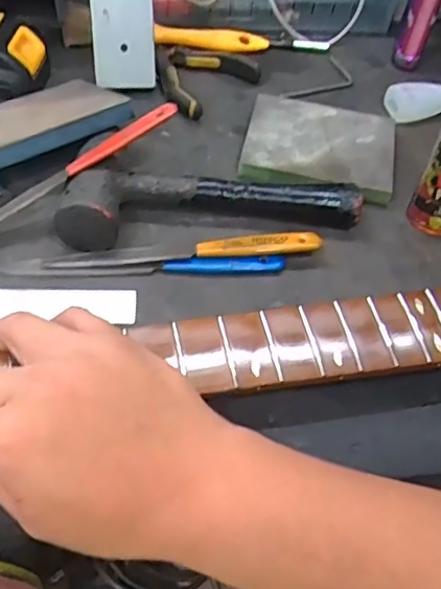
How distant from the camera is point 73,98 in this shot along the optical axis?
1.553 ft

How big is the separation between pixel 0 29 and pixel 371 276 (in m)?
0.351

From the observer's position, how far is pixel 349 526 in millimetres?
253

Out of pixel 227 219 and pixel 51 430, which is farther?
pixel 227 219

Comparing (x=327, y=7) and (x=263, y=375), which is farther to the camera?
(x=327, y=7)

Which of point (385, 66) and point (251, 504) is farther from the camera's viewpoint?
point (385, 66)

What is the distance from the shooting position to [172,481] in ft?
0.847

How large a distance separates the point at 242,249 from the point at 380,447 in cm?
15.6

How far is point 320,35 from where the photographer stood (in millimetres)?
628

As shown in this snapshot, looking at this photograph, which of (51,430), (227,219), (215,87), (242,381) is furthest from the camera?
(215,87)

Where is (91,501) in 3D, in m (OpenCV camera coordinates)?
(-0.055, 0.089, 0.253)

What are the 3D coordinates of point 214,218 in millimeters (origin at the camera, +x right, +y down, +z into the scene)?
(-4, -56, 447)

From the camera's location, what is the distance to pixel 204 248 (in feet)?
1.344

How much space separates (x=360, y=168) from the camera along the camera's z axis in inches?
18.58

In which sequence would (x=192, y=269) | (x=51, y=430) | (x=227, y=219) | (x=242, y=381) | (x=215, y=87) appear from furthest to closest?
(x=215, y=87) → (x=227, y=219) → (x=192, y=269) → (x=242, y=381) → (x=51, y=430)

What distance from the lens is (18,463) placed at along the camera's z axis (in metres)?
0.249

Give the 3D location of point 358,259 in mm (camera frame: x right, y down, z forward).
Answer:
(98, -24, 431)

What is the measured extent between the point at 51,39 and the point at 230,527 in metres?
0.490

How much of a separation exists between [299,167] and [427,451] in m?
0.232

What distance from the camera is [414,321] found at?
0.363 m

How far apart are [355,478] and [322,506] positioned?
0.088 feet

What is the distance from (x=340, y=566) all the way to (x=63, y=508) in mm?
120

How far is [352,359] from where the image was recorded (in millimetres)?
343
